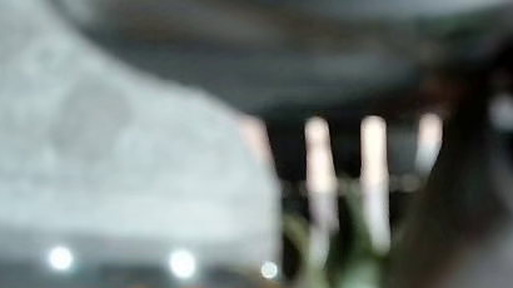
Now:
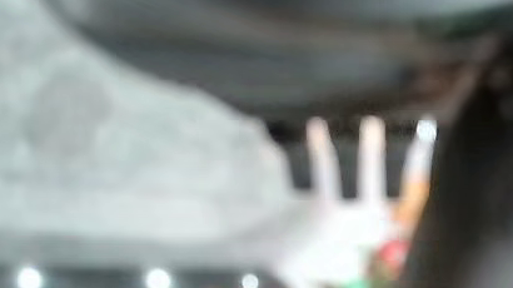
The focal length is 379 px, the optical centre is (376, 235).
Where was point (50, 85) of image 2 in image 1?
[75, 94]
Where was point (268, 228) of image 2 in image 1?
hidden
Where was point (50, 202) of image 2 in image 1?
[76, 202]
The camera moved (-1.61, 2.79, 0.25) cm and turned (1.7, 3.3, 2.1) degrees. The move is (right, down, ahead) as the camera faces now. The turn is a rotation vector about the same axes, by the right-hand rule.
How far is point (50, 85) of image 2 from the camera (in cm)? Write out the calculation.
Same point in image 1: (75, 94)
Lens distortion: small
Without the rotation = (75, 94) rotated by (-1.7, -3.3, -2.1) degrees = (36, 112)
Shift in y = 112 - 85 = 27 px
Pixels from centre = 112 - 235 = -123 px
Depth = (focal length * move down - pixels from centre * move ahead) / shift = (379 * 2.79 - (-123) * 0.25) / 27 = (1057.41 - (-30.75)) / 27 = 1088.16 / 27 = 40.3 cm
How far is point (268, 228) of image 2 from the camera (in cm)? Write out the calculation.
Same point in image 1: hidden, so can't triangulate
Depth ~ 73.1 cm
